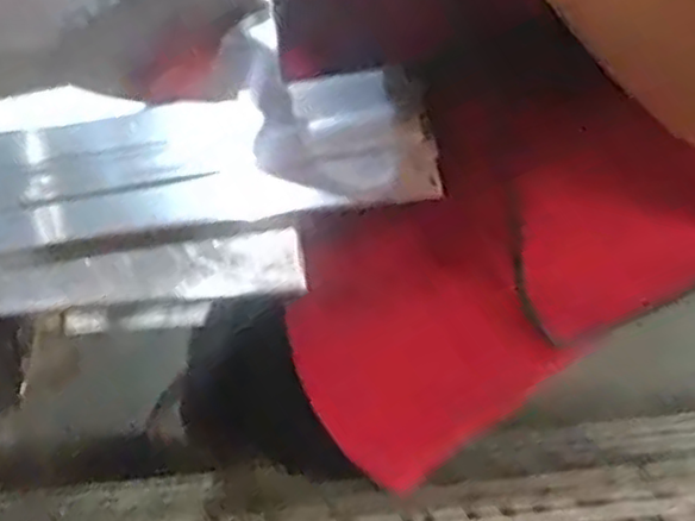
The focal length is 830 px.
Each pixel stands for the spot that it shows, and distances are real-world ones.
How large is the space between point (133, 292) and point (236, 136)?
96 mm

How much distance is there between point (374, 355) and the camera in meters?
0.43

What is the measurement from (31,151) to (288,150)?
133 mm

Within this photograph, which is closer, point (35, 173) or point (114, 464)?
point (35, 173)

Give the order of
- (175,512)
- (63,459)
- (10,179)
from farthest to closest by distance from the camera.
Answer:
(63,459), (175,512), (10,179)

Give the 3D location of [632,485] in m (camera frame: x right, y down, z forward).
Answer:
(0.176, 0.141, 0.586)

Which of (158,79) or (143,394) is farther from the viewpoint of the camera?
(143,394)

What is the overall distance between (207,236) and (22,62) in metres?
0.14

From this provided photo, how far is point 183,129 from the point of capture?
416 mm

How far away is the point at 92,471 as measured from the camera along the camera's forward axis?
33.52 inches

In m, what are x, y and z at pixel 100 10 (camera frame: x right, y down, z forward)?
(-0.136, -0.139, 0.433)

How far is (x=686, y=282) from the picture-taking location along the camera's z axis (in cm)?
44.8

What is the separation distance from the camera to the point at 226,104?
0.42 metres

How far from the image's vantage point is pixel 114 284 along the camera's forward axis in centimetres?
41.2

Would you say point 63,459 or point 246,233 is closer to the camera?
point 246,233

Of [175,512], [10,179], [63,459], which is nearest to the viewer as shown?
[10,179]

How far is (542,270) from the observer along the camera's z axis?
1.416 ft

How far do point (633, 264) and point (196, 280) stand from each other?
21.1 centimetres

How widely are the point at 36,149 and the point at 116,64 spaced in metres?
0.07

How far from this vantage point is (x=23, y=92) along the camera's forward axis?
41.9cm

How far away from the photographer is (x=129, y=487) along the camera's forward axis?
0.70 metres

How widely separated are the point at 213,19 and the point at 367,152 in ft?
0.37

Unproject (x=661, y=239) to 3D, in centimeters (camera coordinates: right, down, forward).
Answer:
(14.6, -1.2, 43.0)
